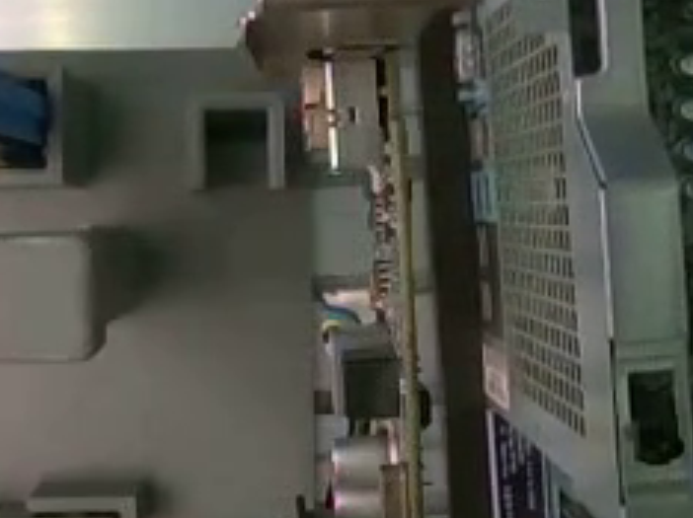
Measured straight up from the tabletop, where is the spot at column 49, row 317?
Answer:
Its height is 13.9 cm.
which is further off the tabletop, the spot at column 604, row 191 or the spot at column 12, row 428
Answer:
It's the spot at column 604, row 191.
